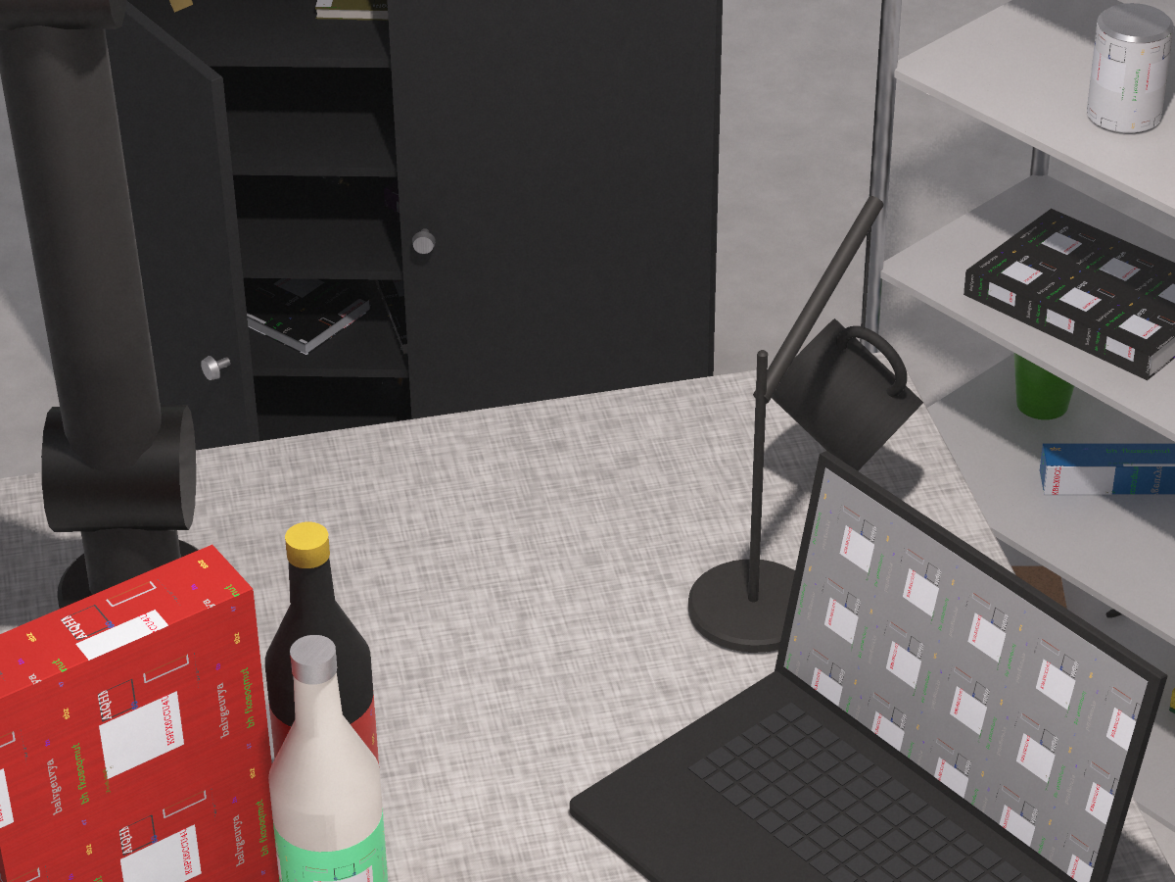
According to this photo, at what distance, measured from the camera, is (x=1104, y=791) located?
202.6cm

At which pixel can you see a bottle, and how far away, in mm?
(325, 782), 1895 mm

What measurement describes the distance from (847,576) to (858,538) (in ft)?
0.12

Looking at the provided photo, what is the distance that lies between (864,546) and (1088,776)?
0.25 meters

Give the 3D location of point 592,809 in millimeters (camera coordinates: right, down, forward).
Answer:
(4, 280, 2144)

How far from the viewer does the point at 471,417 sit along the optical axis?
2548 millimetres

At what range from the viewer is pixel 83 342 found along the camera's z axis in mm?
2108

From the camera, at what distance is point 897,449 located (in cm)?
250.7

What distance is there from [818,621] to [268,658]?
45.4cm

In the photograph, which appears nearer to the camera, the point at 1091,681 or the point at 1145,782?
the point at 1091,681

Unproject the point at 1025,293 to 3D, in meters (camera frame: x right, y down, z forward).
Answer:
(0.460, -0.155, 2.959)

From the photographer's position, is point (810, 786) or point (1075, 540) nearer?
point (810, 786)

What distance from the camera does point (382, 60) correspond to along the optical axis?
323.0 centimetres

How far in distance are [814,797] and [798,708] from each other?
98 millimetres

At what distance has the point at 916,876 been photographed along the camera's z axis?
208.6 centimetres

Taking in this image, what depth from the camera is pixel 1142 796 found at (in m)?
3.12

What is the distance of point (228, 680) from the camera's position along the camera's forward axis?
1932 mm

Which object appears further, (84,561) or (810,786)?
(84,561)
